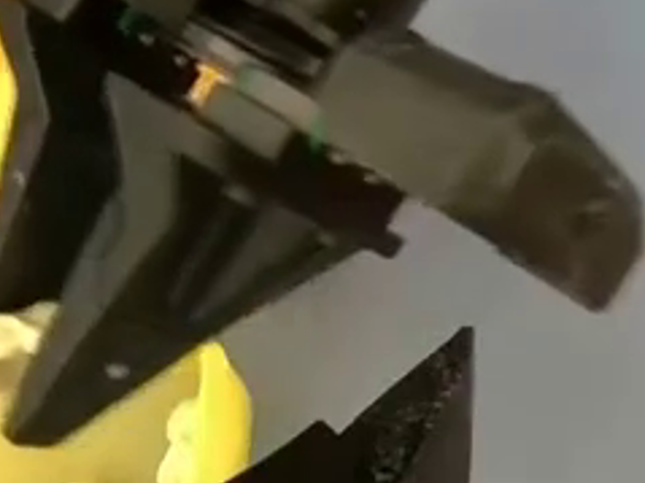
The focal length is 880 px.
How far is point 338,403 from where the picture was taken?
0.974 ft

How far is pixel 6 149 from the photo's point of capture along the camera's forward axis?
0.628 feet

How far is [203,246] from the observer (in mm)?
169

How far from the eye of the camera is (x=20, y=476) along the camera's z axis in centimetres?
31.2

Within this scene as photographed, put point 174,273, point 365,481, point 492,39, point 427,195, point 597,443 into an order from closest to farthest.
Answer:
point 365,481, point 427,195, point 174,273, point 597,443, point 492,39

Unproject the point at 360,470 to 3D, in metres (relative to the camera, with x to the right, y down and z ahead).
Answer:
(0.003, 0.017, 0.066)

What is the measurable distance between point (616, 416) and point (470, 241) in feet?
0.251

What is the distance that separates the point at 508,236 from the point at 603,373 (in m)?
0.190

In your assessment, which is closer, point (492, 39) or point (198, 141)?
point (198, 141)

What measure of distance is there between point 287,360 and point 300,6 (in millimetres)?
174

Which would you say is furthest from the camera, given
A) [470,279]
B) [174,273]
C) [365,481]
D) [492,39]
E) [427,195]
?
[492,39]

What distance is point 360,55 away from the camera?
118 mm

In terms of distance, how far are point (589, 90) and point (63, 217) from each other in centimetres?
19.2

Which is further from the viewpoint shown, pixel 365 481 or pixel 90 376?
pixel 90 376

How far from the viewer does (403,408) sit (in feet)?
0.254

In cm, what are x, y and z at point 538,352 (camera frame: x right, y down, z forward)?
(7.2, 3.7, 28.6)

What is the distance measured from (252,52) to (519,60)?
0.187m

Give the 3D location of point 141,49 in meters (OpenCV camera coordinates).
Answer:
(-0.037, -0.040, 0.190)

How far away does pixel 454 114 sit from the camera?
0.349 ft

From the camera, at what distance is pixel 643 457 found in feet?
0.885

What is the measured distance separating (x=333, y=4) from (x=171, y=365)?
78mm

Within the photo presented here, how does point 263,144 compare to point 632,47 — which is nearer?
point 263,144

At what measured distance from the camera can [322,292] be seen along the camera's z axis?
1.008ft
